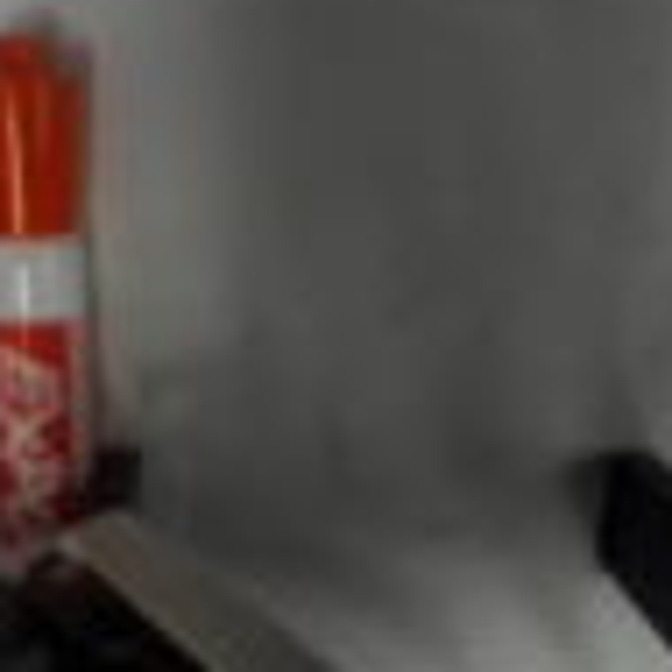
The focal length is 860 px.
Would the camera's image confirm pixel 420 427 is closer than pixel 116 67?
No

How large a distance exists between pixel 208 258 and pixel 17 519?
0.051 metres

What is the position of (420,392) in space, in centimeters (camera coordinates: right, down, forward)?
(1.3, 0.9, 14.2)

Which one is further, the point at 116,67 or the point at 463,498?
the point at 463,498

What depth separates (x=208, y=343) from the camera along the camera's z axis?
0.445 ft

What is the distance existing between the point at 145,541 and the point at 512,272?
0.235ft

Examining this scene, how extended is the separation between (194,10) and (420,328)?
0.059 m

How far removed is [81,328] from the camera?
12.8 centimetres

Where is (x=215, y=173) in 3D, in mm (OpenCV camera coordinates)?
(-18, -25, 129)

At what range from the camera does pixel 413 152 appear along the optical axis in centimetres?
13.2

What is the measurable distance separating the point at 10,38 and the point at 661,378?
4.43 inches

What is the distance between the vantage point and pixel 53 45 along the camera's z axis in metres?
0.121

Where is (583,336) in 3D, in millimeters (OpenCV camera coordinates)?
(38, 0, 143)

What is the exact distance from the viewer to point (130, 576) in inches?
3.77

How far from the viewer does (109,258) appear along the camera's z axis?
13.0 cm

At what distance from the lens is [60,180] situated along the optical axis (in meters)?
0.120

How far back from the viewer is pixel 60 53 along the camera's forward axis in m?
0.122

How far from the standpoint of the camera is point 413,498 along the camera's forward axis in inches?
5.80

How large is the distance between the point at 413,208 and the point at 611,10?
38 millimetres

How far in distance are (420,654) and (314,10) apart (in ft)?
0.360
